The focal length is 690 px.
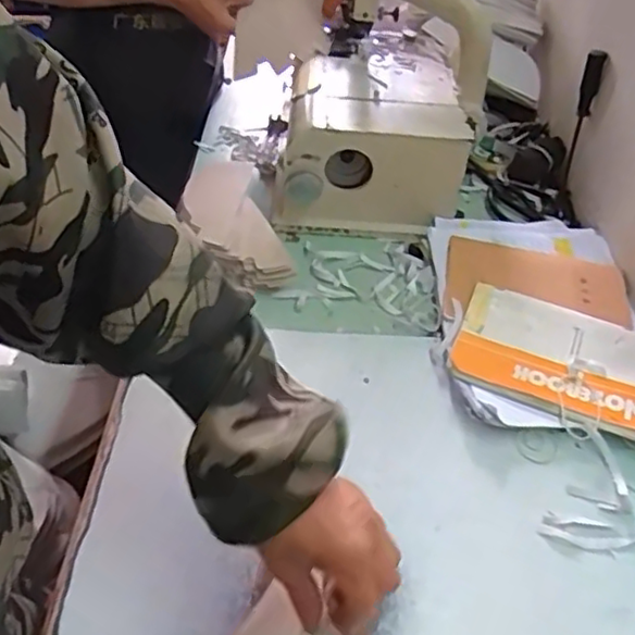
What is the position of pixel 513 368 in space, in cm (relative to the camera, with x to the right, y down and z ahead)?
(19.7, 5.0, 69.4)

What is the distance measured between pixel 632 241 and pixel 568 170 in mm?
151

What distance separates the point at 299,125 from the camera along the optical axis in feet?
2.669

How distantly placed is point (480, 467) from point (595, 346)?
0.646 ft

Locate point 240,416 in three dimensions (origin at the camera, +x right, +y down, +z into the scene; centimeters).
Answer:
(-4.6, 6.0, 42.9)

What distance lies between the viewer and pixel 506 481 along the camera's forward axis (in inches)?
24.53

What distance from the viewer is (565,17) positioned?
1.133 m

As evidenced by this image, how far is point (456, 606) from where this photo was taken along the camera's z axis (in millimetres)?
531

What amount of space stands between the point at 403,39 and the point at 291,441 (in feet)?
2.484

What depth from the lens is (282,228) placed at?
0.871 metres

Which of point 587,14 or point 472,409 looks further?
point 587,14

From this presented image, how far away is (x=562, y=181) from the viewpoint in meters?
0.989

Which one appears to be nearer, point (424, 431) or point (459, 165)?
point (424, 431)

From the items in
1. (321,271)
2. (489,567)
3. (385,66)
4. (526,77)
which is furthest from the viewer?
(526,77)

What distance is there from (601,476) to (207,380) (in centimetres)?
39.2

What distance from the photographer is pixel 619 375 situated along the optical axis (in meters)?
0.689

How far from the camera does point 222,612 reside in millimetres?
526

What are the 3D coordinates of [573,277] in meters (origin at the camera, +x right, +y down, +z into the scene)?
(0.298, -0.046, 0.793)

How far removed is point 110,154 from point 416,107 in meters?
0.550

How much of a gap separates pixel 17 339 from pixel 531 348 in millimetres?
498

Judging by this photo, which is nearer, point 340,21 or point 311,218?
point 311,218

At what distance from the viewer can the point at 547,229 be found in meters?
0.877

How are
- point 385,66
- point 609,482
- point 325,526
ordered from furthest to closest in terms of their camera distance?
point 385,66 > point 609,482 > point 325,526
